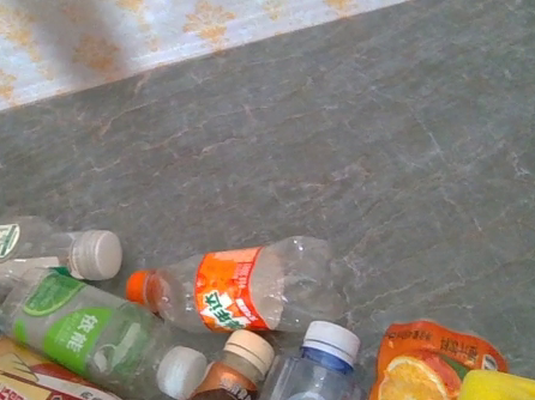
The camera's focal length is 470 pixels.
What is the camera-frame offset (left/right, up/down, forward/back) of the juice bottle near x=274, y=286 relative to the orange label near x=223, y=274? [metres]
Right: 0.031 m, then down: 0.005 m, then back: 0.018 m.
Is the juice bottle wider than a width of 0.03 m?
Yep.
